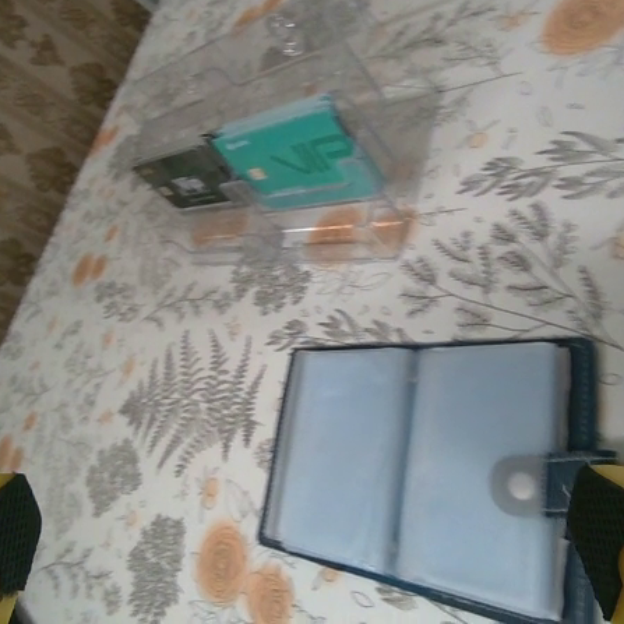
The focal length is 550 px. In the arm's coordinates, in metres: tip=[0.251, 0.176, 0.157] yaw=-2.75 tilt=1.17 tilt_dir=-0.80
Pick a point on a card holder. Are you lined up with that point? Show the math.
Card holder: pixel (423, 459)
Spot straight below the gripper: (584, 565)
Offset right in the image ≈ -0.049 m
Offset up in the image ≈ 0.044 m
Image right, in the arm's axes = (cos(yaw), sin(yaw)) = (cos(-2.75), sin(-2.75)) = (-0.924, -0.382)
Image up, in the arm's axes = (-sin(yaw), cos(yaw)) = (0.382, -0.924)
Move = offset right · image right + offset up · image up = -0.049 · (-0.924, -0.382) + 0.044 · (0.382, -0.924) = (0.062, -0.022) m
Target = tip + move = (0.251, 0.176) + (0.062, -0.022) = (0.313, 0.154) m
Length of the move = √(0.062² + (-0.022)²) = 0.066 m
Lined up (within 0.02 m)? 0.066 ≥ 0.02, so no
